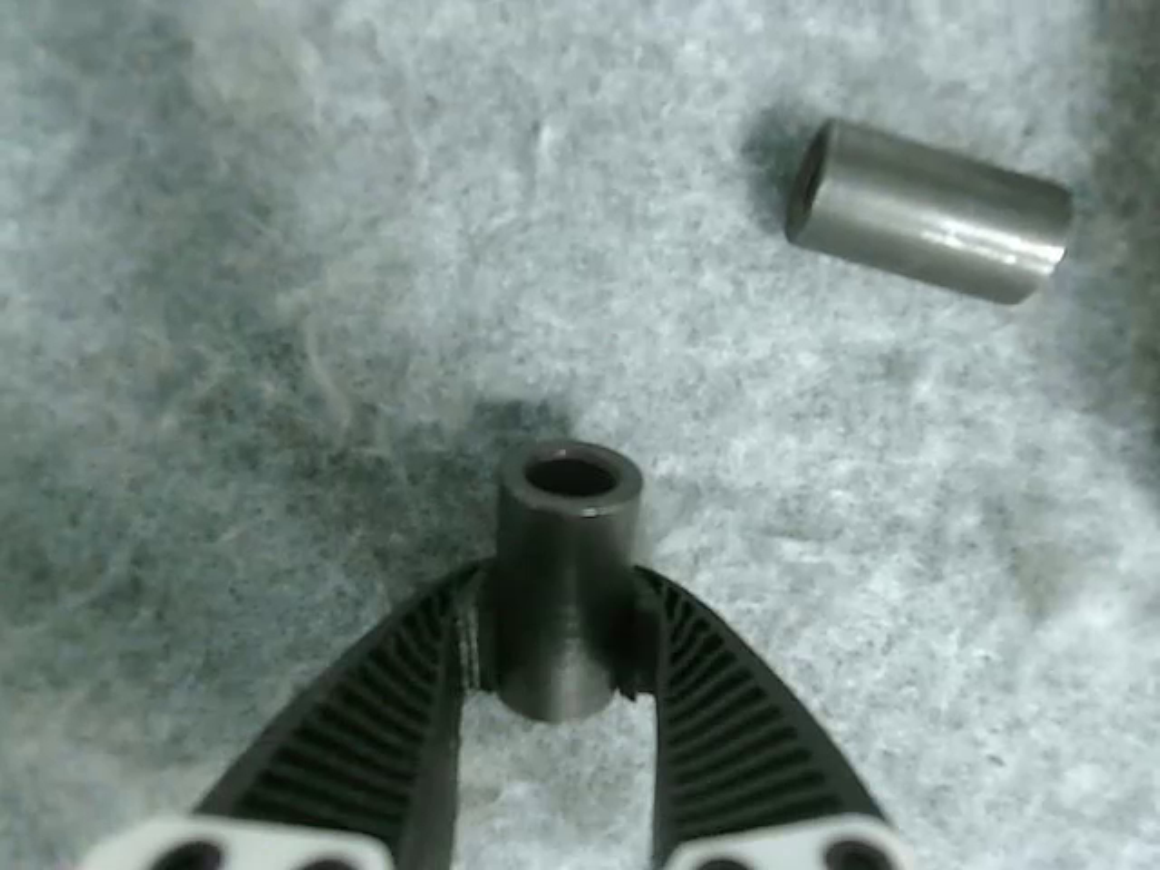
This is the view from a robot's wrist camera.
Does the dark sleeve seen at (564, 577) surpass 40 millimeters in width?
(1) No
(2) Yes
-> 1
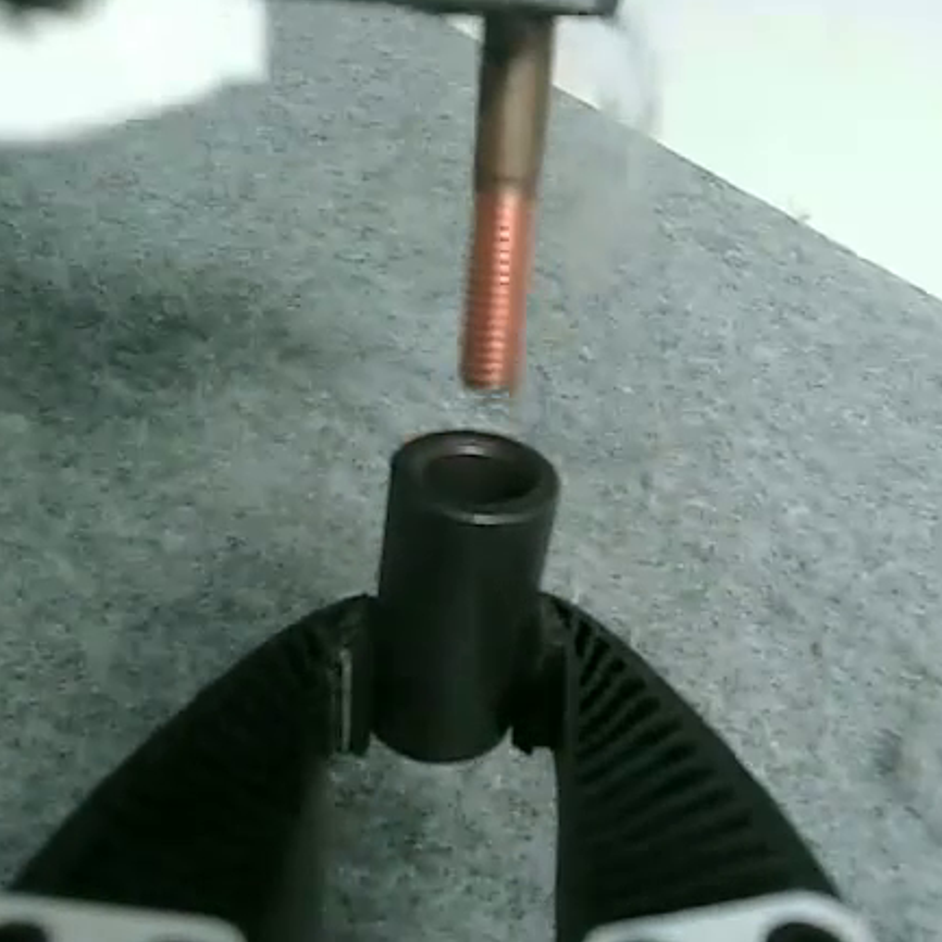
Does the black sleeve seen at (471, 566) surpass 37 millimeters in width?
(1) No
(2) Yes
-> 1
